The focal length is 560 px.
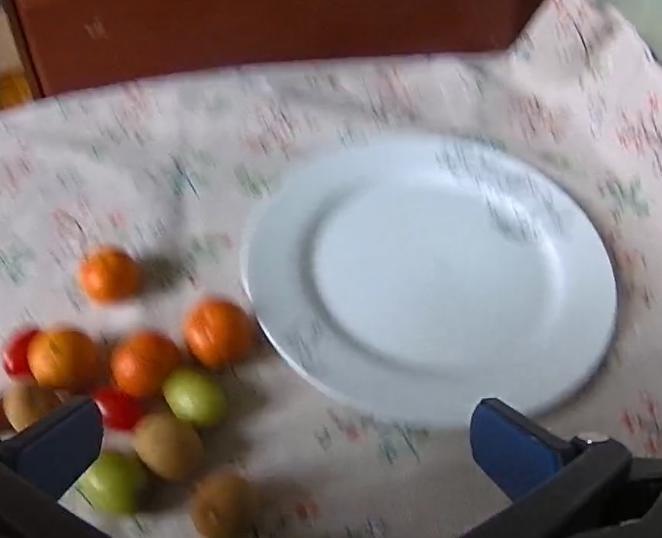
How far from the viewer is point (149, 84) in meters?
0.42

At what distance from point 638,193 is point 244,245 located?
0.26m

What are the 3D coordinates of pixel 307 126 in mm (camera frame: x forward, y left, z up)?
(392, 16, 101)

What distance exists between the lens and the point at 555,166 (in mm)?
363

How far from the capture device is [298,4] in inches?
15.49

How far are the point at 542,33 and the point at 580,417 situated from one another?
29.4 cm

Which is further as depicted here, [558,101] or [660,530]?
[558,101]

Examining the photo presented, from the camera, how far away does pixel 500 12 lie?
0.41 metres

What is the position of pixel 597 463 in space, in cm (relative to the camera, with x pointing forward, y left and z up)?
(8.0, -4.3, -3.1)

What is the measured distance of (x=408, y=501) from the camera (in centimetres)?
22.6

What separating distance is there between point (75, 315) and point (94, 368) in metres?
0.05

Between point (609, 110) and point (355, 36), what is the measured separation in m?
0.20

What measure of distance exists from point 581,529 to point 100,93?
454 mm

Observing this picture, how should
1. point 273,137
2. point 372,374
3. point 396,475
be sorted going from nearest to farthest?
point 396,475, point 372,374, point 273,137

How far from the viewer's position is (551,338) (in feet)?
0.89

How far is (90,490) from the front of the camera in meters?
0.21

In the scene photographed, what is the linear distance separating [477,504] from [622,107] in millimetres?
285

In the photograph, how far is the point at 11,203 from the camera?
35.3 centimetres

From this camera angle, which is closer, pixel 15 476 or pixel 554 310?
pixel 15 476

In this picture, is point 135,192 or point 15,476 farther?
point 135,192

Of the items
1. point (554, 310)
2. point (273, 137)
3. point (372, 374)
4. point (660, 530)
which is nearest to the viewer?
point (660, 530)

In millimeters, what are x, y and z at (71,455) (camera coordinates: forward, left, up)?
(108, 55, -40)

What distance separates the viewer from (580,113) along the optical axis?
15.81 inches
